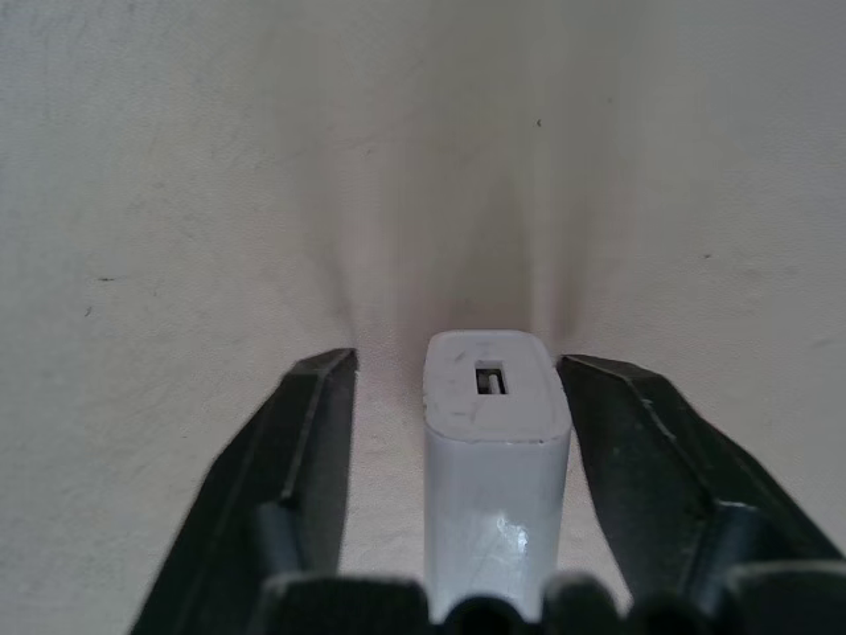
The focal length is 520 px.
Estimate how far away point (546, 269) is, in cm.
10.5
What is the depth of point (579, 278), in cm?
10.6
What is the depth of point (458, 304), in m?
0.11
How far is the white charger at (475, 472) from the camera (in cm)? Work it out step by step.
Physical size ≈ 2.3 cm
Endpoints: (424, 472), (566, 472)
Size in the image = 566 - 424 = 142 px
Distance = focal length · physical size / size in the image = 520 · 2.3 / 142 = 8.4 cm
